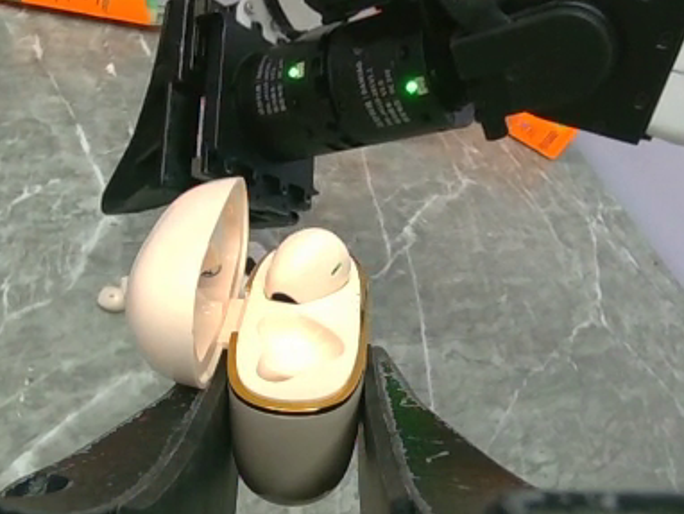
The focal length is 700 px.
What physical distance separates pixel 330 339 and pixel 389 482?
4.4cm

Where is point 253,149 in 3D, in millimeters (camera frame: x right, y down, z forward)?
(-43, -52, 345)

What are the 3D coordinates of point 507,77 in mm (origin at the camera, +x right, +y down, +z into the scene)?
(61, -66, 260)

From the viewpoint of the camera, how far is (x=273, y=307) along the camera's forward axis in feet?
0.413

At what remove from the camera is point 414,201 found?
672 mm

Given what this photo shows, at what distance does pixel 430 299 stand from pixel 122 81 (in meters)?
0.319

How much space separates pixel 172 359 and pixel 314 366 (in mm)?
23

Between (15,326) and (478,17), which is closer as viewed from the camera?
(478,17)

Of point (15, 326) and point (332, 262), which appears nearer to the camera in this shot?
point (332, 262)

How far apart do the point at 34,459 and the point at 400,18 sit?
0.281 m

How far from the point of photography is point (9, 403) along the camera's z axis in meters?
0.371

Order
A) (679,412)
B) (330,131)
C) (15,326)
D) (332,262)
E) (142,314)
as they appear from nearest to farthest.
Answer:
(142,314), (332,262), (330,131), (15,326), (679,412)

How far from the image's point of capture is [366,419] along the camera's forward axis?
109mm

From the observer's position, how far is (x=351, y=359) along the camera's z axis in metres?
0.117

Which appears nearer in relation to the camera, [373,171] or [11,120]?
[11,120]

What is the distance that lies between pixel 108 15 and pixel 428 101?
0.449 metres

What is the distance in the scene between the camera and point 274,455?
0.376ft

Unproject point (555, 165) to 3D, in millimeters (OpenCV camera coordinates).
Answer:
(261, -111, 860)

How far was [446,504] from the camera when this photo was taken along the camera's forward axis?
6.9cm

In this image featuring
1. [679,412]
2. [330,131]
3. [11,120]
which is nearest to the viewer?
[330,131]

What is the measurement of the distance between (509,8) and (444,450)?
20.9 centimetres

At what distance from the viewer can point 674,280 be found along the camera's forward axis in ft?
2.639

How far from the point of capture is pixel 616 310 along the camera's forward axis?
27.72 inches
